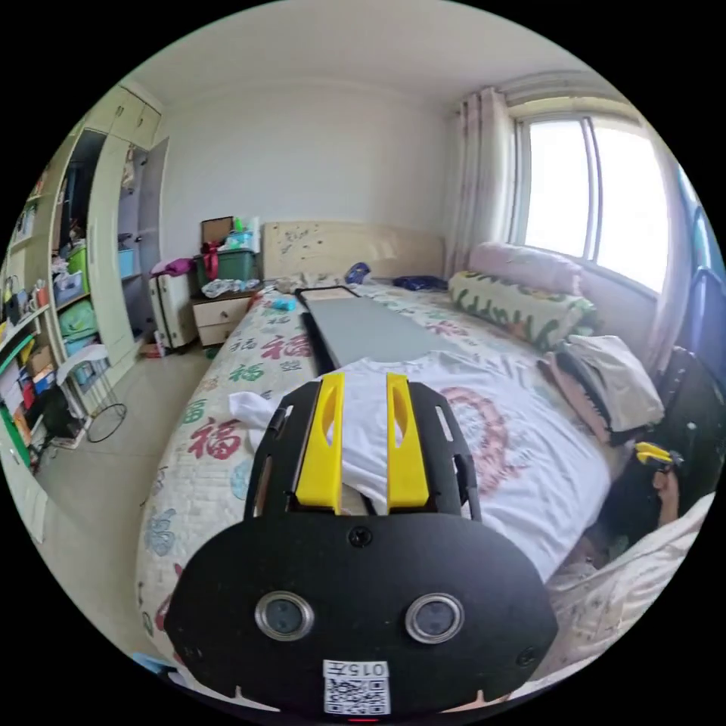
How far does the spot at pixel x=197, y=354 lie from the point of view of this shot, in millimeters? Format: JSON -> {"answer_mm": 2220}
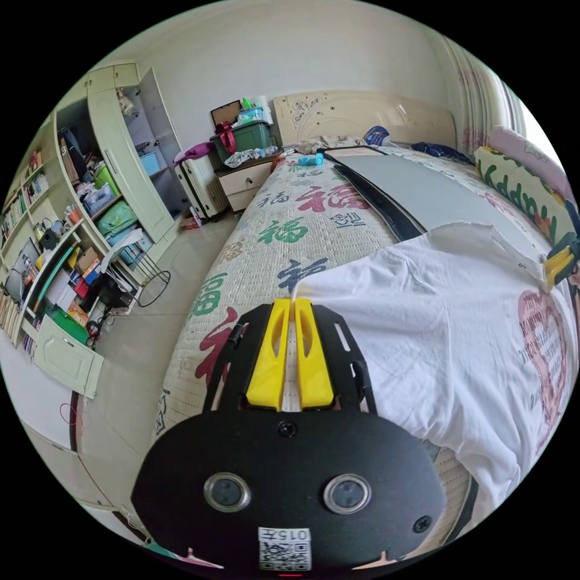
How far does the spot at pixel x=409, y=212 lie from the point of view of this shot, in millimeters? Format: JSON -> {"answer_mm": 404}
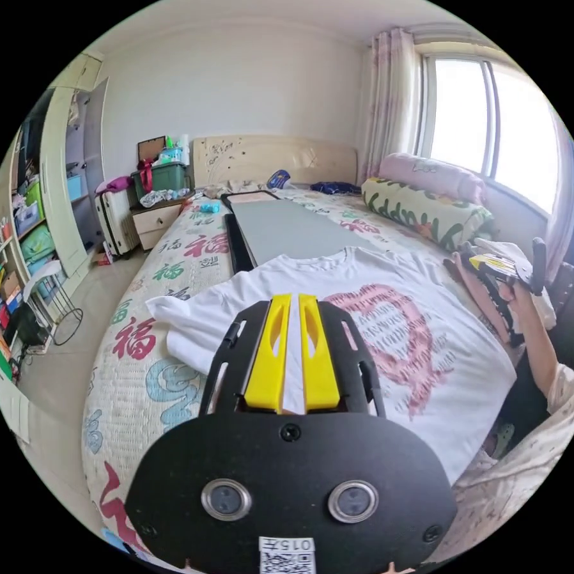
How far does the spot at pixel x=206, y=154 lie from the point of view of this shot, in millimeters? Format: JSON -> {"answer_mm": 2119}
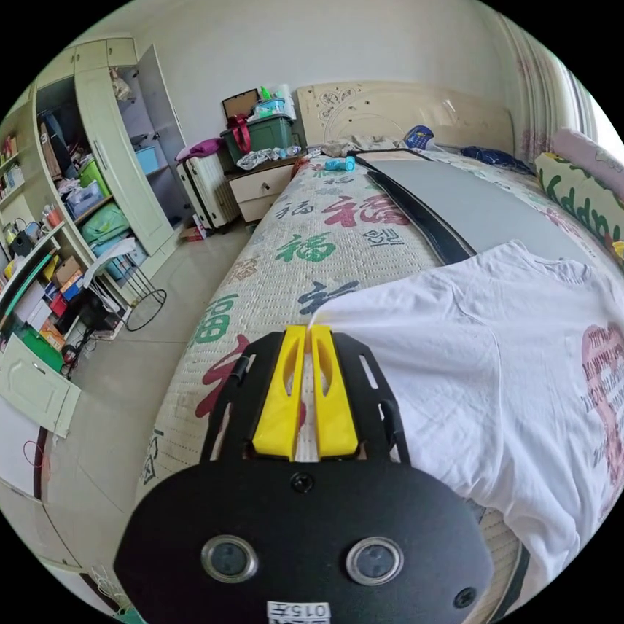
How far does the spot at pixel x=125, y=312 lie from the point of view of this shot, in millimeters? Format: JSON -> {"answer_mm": 1704}
